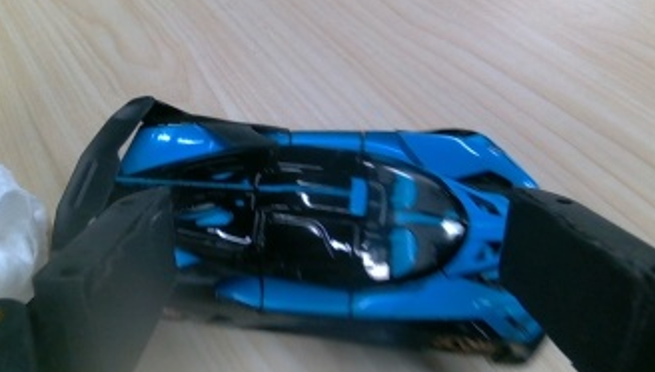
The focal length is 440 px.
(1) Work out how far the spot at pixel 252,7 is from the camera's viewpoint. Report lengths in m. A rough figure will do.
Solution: Looks like 0.22 m.
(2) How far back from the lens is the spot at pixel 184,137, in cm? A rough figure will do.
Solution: Estimated at 14 cm.
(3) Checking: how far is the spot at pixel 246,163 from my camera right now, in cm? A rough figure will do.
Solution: Depth: 13 cm.
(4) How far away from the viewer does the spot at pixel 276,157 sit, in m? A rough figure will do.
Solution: The depth is 0.13 m.
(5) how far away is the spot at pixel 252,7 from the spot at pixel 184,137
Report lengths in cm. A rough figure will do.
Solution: 11 cm
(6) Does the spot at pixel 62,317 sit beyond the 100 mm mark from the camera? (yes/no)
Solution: No.
